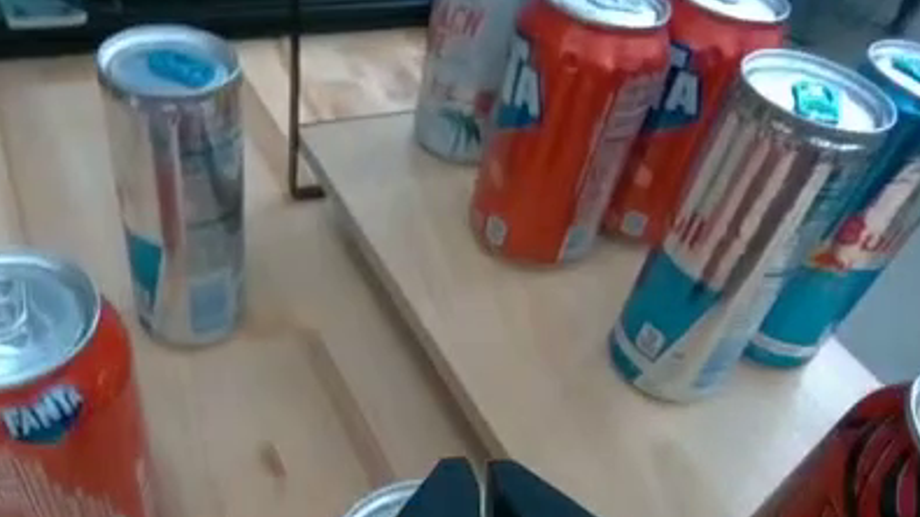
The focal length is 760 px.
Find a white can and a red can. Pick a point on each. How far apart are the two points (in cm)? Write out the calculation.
White can: pixel (471, 17), depth ≈ 36.3 cm
Red can: pixel (585, 64), depth ≈ 29.2 cm
Offset in the image plane ≈ 6.5 cm
Depth offset = 36.3 - 29.2 = 7.1 cm
Straight-line distance = √(offset in the image plane² + depth offset²) = √(6.5² + 7.1²) = 9.6 cm
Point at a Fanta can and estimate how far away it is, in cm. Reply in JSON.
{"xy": [12, 387], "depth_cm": 19.3}
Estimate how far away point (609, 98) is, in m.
0.30
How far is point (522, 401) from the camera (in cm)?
31.6
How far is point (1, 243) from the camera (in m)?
0.39
